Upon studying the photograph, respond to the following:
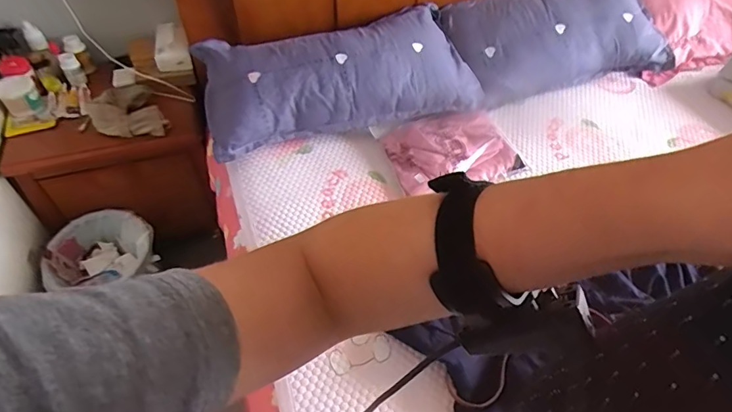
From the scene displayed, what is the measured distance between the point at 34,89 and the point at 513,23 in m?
1.329

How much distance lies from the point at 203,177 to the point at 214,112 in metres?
0.269

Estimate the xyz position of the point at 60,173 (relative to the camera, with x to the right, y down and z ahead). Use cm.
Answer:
(-80.1, -8.5, 129.2)

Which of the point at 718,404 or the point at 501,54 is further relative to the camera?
the point at 501,54

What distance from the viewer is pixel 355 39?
3.956 feet

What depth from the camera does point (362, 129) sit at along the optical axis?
4.040 ft

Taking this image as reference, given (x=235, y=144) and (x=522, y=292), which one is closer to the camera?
(x=522, y=292)

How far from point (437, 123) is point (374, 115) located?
16.4 cm

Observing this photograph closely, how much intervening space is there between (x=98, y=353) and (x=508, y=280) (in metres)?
0.179

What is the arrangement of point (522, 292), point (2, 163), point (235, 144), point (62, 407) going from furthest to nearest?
1. point (2, 163)
2. point (235, 144)
3. point (522, 292)
4. point (62, 407)

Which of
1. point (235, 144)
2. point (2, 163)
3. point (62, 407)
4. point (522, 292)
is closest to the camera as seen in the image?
point (62, 407)

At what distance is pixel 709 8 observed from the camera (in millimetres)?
1420

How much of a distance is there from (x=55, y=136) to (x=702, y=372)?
148.2 cm

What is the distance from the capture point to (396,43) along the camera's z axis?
1.208m

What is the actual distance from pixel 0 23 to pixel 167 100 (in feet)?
1.830

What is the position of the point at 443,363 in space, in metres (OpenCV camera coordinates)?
(0.140, 0.283, 0.851)

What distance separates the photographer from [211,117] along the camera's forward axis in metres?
1.175

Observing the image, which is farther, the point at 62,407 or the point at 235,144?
the point at 235,144

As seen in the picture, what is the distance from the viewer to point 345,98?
3.782 feet

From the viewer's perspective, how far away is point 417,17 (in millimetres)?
1304

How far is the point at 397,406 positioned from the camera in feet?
2.700

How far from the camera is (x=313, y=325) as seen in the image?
0.281 metres

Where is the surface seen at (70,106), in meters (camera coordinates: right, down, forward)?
(-0.803, -0.273, 1.338)
